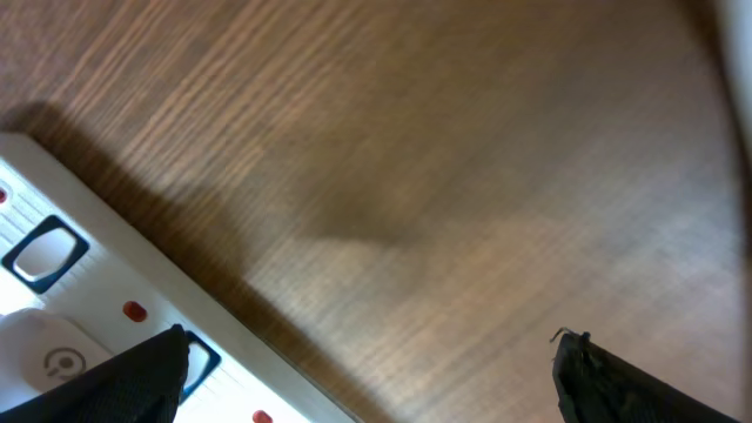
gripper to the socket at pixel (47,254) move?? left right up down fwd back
Go 99mm left, 11mm up and 26mm forward.
